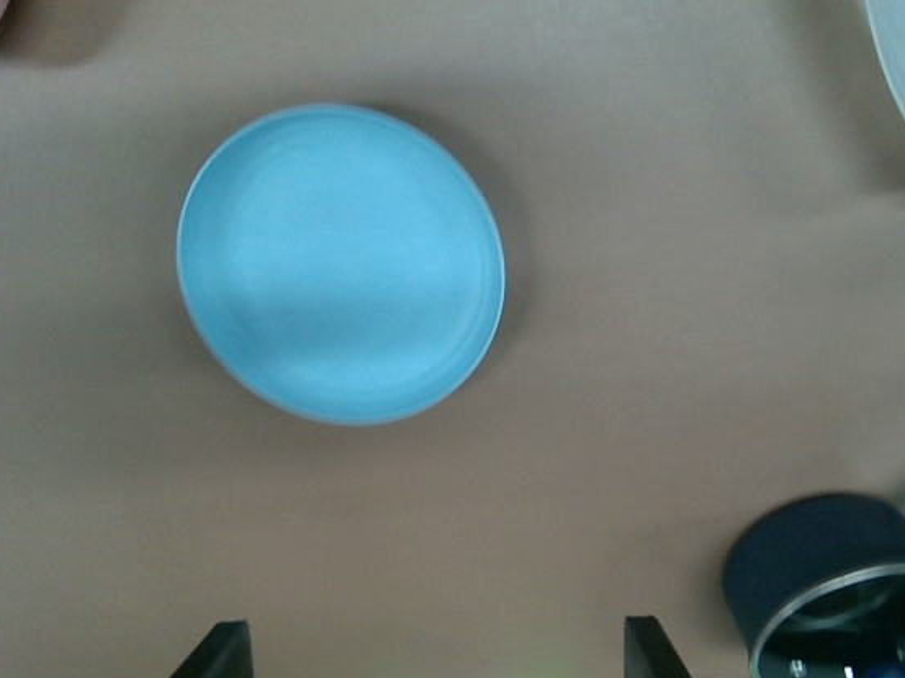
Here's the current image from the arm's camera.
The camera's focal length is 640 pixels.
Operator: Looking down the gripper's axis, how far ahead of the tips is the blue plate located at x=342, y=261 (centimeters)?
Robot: 25.5 cm
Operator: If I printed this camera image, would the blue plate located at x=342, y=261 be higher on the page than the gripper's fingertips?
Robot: Yes
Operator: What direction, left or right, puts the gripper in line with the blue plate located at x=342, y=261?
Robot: Left
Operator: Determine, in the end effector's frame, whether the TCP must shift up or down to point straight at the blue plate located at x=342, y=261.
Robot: Up
